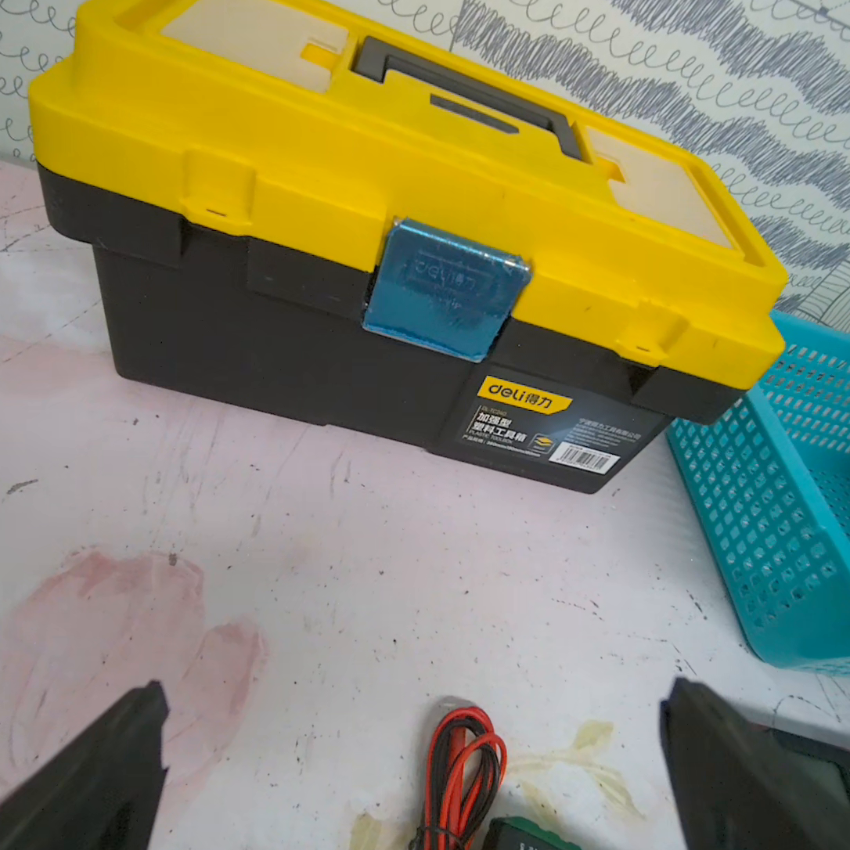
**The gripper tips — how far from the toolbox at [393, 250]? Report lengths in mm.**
Approx. 178mm

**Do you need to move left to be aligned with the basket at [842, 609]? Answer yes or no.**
No

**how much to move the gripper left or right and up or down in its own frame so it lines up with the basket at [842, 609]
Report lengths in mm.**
Right 222mm, down 119mm

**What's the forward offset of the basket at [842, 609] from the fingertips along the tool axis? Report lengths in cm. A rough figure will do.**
Approx. 14cm

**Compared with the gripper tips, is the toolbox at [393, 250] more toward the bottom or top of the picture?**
Top

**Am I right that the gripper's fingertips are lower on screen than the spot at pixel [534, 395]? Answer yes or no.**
Yes

